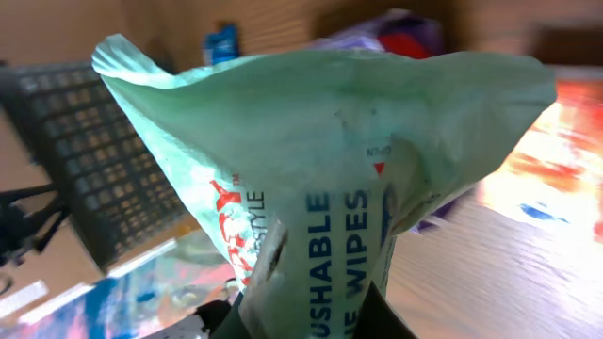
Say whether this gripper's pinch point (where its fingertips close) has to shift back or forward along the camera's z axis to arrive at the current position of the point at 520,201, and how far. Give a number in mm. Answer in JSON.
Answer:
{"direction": "forward", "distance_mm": 53}

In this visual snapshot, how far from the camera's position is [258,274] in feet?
0.212

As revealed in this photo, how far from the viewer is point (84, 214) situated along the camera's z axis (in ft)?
1.818

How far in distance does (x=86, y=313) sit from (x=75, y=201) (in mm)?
688

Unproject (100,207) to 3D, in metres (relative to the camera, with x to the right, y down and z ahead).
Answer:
(-0.373, 0.074, 0.570)

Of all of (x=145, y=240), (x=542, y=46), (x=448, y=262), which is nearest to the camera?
(x=542, y=46)

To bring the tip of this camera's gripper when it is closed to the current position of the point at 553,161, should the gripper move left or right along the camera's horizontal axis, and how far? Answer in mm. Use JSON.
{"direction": "right", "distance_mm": 109}

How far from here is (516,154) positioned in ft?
0.464

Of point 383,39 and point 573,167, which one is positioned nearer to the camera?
point 573,167

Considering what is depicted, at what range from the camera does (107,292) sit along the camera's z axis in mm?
1023

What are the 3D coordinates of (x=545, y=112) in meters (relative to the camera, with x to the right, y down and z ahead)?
(0.103, -0.023, 0.126)

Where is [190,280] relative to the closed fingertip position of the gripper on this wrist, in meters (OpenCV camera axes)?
(-0.388, 0.368, 1.000)

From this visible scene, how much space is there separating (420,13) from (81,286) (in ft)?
3.994

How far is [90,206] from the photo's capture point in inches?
22.02

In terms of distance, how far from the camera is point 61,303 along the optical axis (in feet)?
3.161

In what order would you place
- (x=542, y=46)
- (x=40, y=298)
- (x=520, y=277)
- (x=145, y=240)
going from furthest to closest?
1. (x=40, y=298)
2. (x=145, y=240)
3. (x=520, y=277)
4. (x=542, y=46)

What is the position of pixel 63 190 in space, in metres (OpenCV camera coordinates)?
(-0.410, 0.039, 0.528)

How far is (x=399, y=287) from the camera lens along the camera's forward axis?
30.5 centimetres

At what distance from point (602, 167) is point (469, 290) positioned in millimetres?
151

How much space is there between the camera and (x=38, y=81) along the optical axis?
49.3cm

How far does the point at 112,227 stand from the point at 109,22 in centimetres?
53.9

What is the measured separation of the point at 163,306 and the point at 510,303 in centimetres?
112.0

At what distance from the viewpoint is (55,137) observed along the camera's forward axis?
51.2 centimetres

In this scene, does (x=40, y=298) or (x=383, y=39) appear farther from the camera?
(x=40, y=298)

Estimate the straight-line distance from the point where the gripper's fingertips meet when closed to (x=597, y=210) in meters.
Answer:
0.126

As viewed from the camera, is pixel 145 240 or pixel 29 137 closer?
pixel 29 137

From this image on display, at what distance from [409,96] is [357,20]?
164mm
